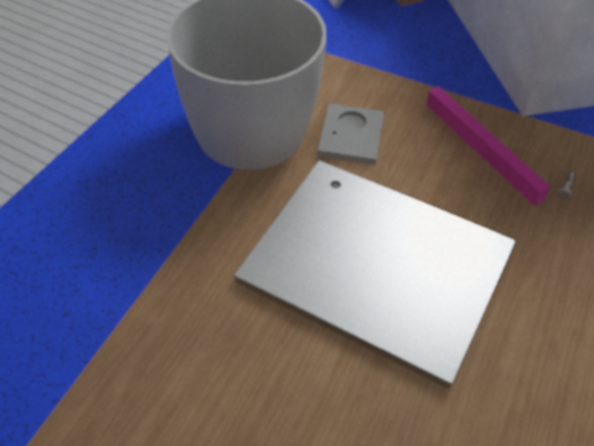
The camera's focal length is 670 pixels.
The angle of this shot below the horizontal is 52 degrees.
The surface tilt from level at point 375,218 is 0 degrees.
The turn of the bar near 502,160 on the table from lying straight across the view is 59 degrees.
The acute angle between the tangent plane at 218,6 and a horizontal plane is 89 degrees.
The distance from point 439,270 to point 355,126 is 18.9 cm.
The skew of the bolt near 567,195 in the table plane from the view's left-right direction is 64 degrees.
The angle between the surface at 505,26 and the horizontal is 90 degrees.
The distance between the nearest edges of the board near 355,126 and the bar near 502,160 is 5.0 cm.
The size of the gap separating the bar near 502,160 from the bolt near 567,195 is 1.2 cm.
